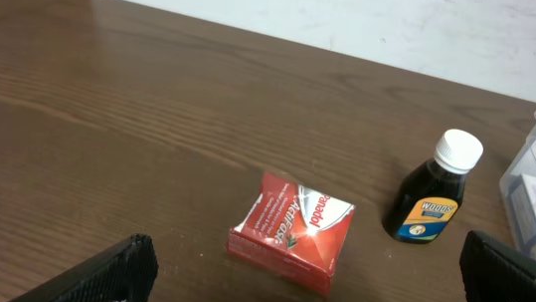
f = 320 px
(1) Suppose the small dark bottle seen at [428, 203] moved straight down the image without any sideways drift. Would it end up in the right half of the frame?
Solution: Yes.
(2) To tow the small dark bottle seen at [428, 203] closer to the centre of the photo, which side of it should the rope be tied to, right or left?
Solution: Left.
